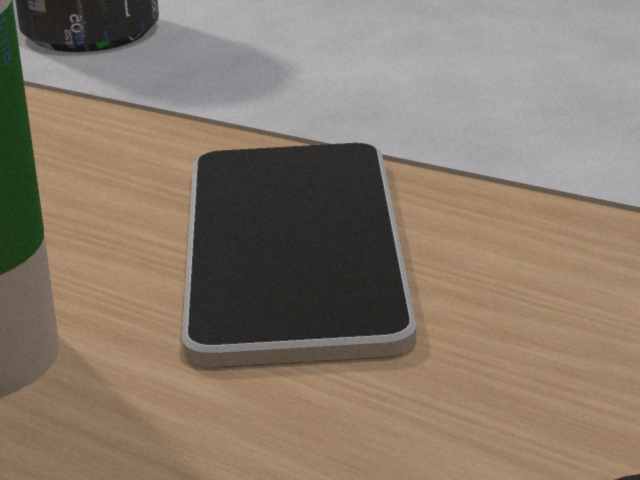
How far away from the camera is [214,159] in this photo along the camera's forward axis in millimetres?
600

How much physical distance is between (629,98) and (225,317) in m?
0.241

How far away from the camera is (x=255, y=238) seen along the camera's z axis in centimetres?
53.9

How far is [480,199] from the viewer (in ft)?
1.895

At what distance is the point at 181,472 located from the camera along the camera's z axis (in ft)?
1.417

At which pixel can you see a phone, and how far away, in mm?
(294,259), 524 mm

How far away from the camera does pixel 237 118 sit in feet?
2.135

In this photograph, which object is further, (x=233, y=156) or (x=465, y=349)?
(x=233, y=156)

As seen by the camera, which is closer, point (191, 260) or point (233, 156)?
point (191, 260)

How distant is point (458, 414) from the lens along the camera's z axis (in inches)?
17.78

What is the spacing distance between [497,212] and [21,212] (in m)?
0.188

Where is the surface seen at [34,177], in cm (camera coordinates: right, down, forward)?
(-8.5, -1.9, 46.4)

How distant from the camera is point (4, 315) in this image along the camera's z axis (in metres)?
0.460

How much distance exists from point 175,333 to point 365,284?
0.063 metres

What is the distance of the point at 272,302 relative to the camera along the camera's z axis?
49.8 cm

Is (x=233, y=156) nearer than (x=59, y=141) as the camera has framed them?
Yes

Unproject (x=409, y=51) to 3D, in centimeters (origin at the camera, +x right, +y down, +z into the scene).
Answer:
(4.1, -8.6, 71.3)

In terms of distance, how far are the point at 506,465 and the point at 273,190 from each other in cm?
17.9
